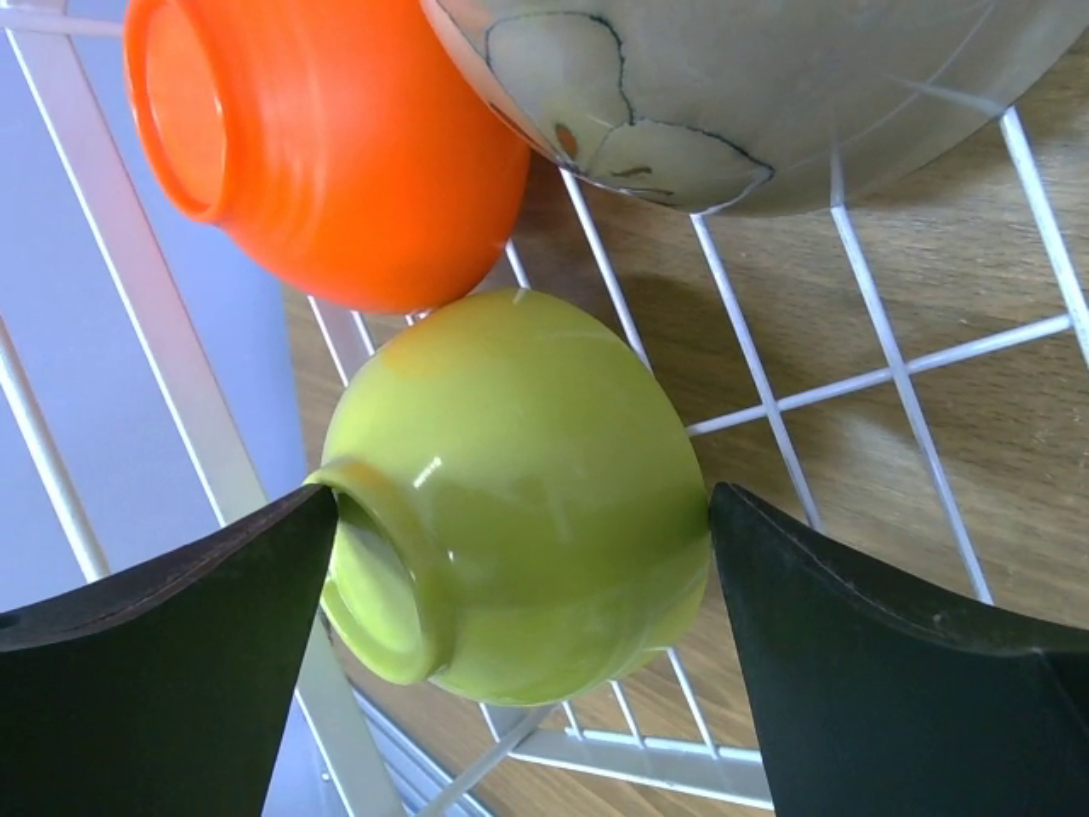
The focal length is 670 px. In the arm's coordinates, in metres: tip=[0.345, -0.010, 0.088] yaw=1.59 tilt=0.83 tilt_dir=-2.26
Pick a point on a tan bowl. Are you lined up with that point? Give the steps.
Tan bowl: pixel (749, 87)
Going straight down, the gripper lands at: (520, 500)
Error right in the picture ≈ 0.054 m
Error up in the picture ≈ 0.079 m
Picture right, in the arm's axes = (cos(yaw), sin(yaw)) = (cos(1.59), sin(1.59)) = (-0.019, 1.000)
Picture up, in the arm's axes = (-sin(yaw), cos(yaw)) = (-1.000, -0.019)
Move = error right × picture right + error up × picture up = 0.054 × (-0.019, 1.000) + 0.079 × (-1.000, -0.019) = (-0.080, 0.052) m
New position = tip + move = (0.345, -0.010) + (-0.080, 0.052) = (0.265, 0.042) m
Distance to move = √((-0.080)² + 0.052²) = 0.095 m
Lined up (within 0.02 m)? 0.095 ≥ 0.02, so no
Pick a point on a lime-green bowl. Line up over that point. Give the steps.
Lime-green bowl: pixel (545, 426)
Going straight down, the gripper lands at: (520, 500)
Error right in the picture ≈ 0.008 m
Error up in the picture ≈ 0.020 m
Picture right, in the arm's axes = (cos(yaw), sin(yaw)) = (cos(1.59), sin(1.59)) = (-0.019, 1.000)
Picture up, in the arm's axes = (-sin(yaw), cos(yaw)) = (-1.000, -0.019)
Move = error right × picture right + error up × picture up = 0.008 × (-0.019, 1.000) + 0.020 × (-1.000, -0.019) = (-0.020, 0.008) m
New position = tip + move = (0.345, -0.010) + (-0.020, 0.008) = (0.325, -0.002) m
Distance to move = √((-0.020)² + 0.008²) = 0.022 m
Already lined up (within 0.02 m)? 0.022 ≥ 0.02, so no
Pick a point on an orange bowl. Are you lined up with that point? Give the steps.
Orange bowl: pixel (324, 145)
Going straight down, the gripper lands at: (520, 500)
Error right in the picture ≈ -0.040 m
Error up in the picture ≈ 0.075 m
Picture right, in the arm's axes = (cos(yaw), sin(yaw)) = (cos(1.59), sin(1.59)) = (-0.019, 1.000)
Picture up, in the arm's axes = (-sin(yaw), cos(yaw)) = (-1.000, -0.019)
Move = error right × picture right + error up × picture up = -0.040 × (-0.019, 1.000) + 0.075 × (-1.000, -0.019) = (-0.074, -0.041) m
New position = tip + move = (0.345, -0.010) + (-0.074, -0.041) = (0.271, -0.051) m
Distance to move = √((-0.074)² + (-0.041)²) = 0.085 m
Lined up (within 0.02 m)? 0.085 ≥ 0.02, so no
